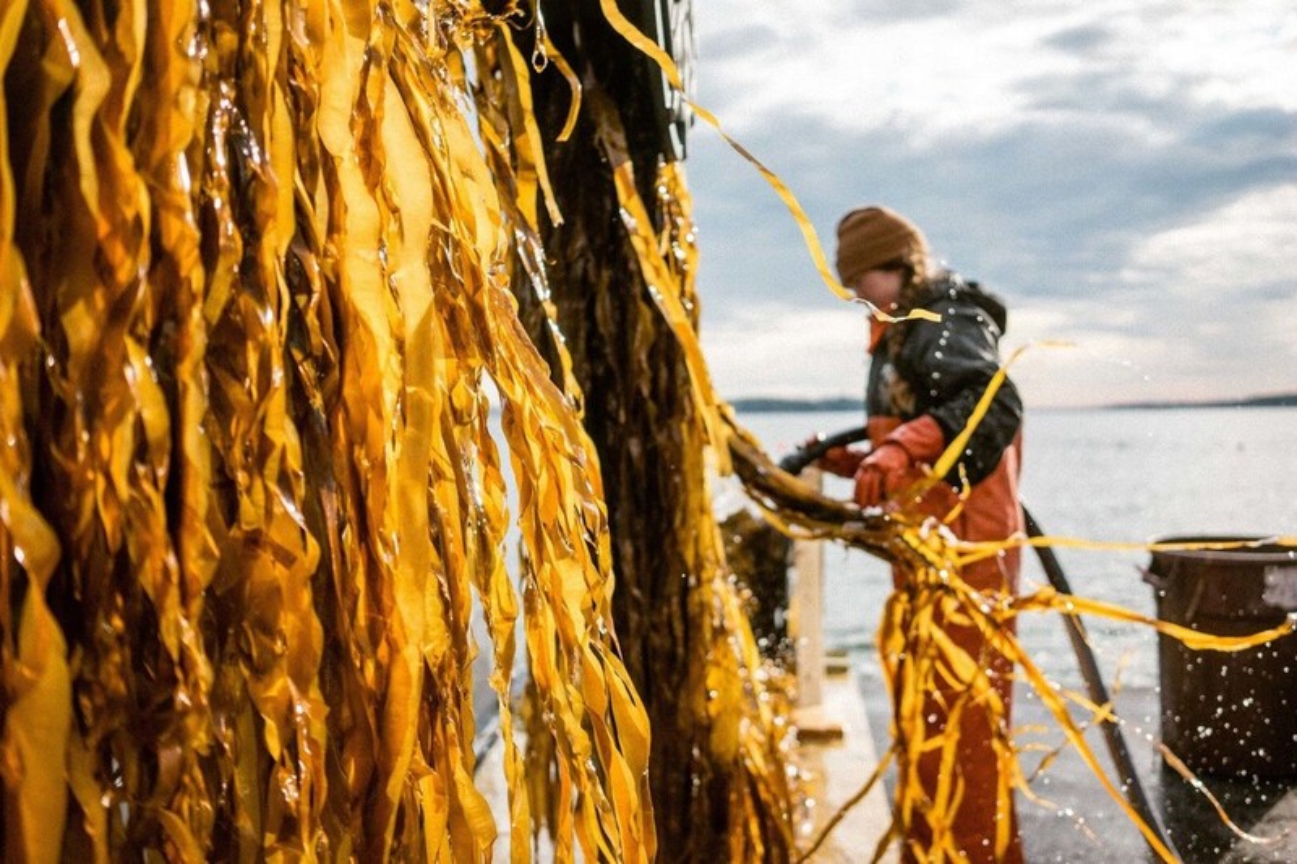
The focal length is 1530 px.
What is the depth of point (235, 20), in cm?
171.2
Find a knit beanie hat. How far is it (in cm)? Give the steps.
Location: (876, 242)
Endpoints: (838, 252), (920, 230)
Apparent span = sqrt((920 - 838)^2 + (252 - 230)^2) = 85 px
True span: about 20.7 cm
Depth = focal length * true span / apparent span = 1530 * 20.7 / 85 = 372.6 cm
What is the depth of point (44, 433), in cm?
166.1
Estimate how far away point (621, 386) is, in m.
2.645
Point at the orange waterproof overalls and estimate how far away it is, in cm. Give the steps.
Location: (980, 574)
Endpoints: (877, 326), (980, 861)
Apparent span = sqrt((980 - 877)^2 + (861 - 326)^2) = 545 px
True span: about 126.7 cm
Depth = focal length * true span / apparent span = 1530 * 126.7 / 545 = 355.7 cm
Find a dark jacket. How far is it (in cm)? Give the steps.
Location: (949, 372)
Endpoints: (928, 282), (976, 482)
Apparent span = sqrt((976 - 928)^2 + (482 - 282)^2) = 206 px
True span: about 48.3 cm
Depth = focal length * true span / apparent span = 1530 * 48.3 / 206 = 358.7 cm
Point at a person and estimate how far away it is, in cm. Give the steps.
Location: (913, 444)
Endpoints: (898, 216), (996, 858)
Apparent span = sqrt((996 - 898)^2 + (858 - 216)^2) = 649 px
True span: about 152.1 cm
Depth = focal length * true span / apparent span = 1530 * 152.1 / 649 = 358.6 cm
